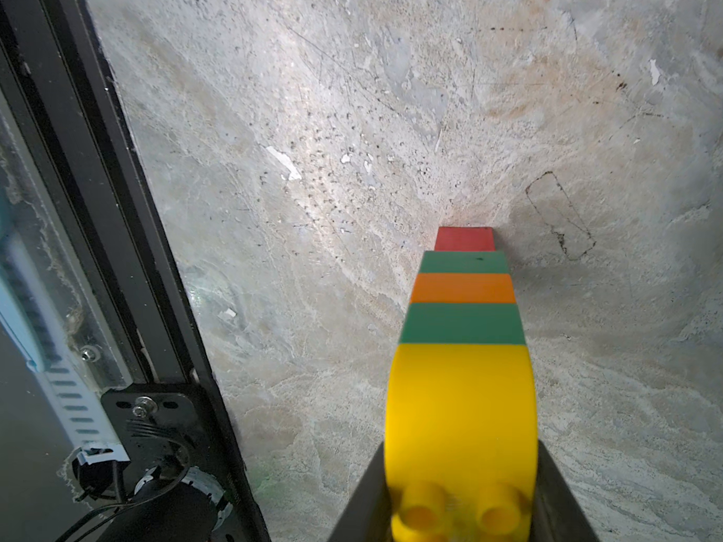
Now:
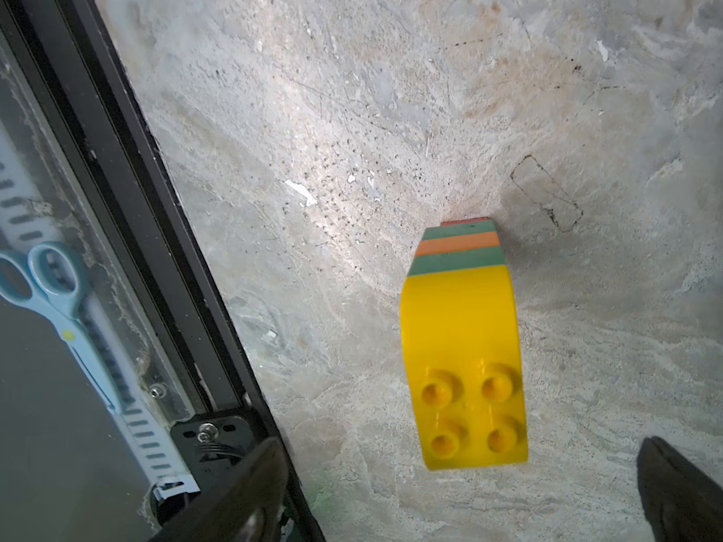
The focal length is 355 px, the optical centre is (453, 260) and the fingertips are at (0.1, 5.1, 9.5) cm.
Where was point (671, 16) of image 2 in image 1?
out of view
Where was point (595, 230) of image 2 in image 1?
[604, 264]
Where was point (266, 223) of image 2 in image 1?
[238, 190]
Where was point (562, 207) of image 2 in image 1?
[574, 234]
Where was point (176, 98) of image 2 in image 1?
[140, 20]
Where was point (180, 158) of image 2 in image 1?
[139, 95]
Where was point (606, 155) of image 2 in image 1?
[633, 188]
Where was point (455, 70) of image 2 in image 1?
[485, 58]
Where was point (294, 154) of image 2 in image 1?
[281, 118]
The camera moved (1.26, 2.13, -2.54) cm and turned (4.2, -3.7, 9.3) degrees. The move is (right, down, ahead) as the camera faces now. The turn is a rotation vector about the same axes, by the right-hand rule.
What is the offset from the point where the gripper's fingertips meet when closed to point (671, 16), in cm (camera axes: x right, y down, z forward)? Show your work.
In image 1: out of view, so can't triangulate
Depth by eye: about 20.2 cm
Right of the camera: about 12.4 cm
Down from the camera: about -13.0 cm
Offset = (right, down, depth) - fingertips = (12.4, -13.0, 20.2) - (0.1, 5.1, 9.5) = (12.3, -18.1, 10.7) cm
Between the fingers? no
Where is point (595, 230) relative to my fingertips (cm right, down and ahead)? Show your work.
In image 1: (604, 264)
Lens distortion: small
With the camera's turn undone = (604, 264) rotated by (-4.2, 3.7, -9.3) degrees = (633, 263)
Disparity in x = 633 - 595 = 38 px
Pixels from centre = 633 - 453 = 180 px
Depth = (focal length * move right - pixels from centre * move ahead) / disparity = (355 * 1.26 - 180 * (-2.54)) / 38 = (447.3 - (-457.2)) / 38 = 904.5 / 38 = 23.8 cm
Right of the camera = (x - centre x) * depth / focal length = (595 - 453) * 23.8 / 355 = 9.5 cm
Down from the camera = (y - centre y) * depth / focal length = (230 - 260) * 23.8 / 355 = -2.0 cm
Offset = (right, down, depth) - fingertips = (9.5, -2.0, 23.8) - (0.1, 5.1, 9.5) = (9.4, -7.1, 14.3) cm
Between the fingers? no
